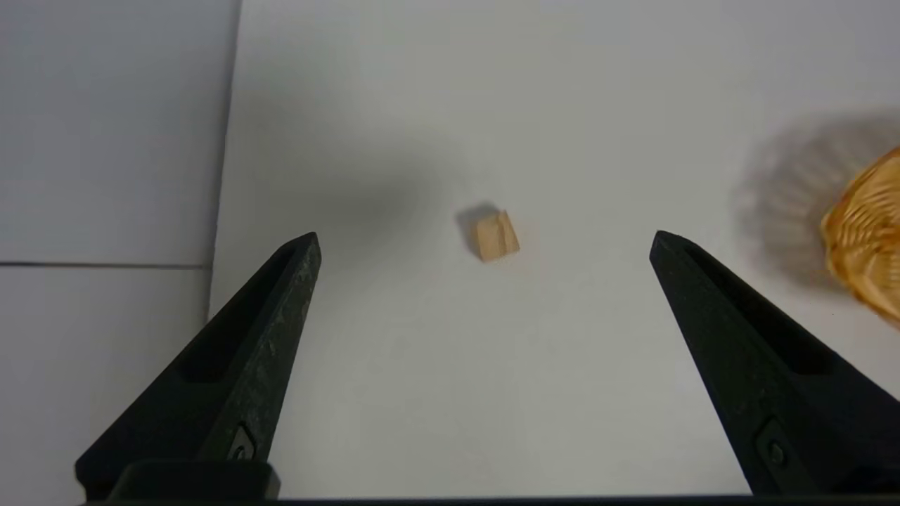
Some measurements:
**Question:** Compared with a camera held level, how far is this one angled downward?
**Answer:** 81 deg

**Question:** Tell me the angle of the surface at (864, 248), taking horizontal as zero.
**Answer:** 30 deg

